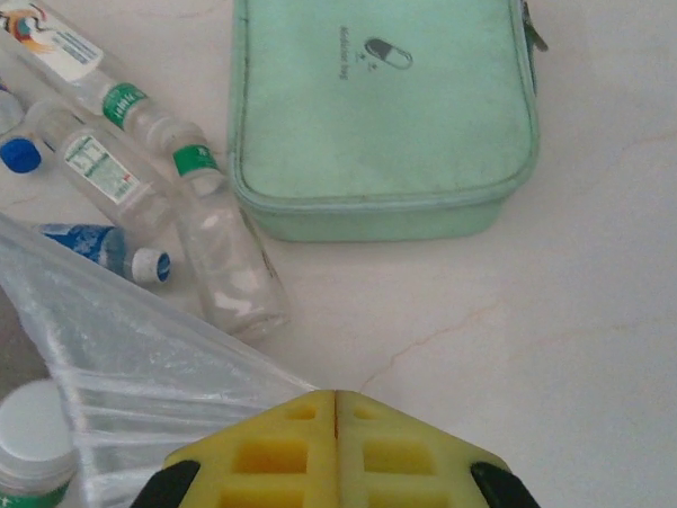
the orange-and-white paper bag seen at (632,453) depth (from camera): Not in this picture.
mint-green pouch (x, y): (382,97)
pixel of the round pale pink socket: Not visible.
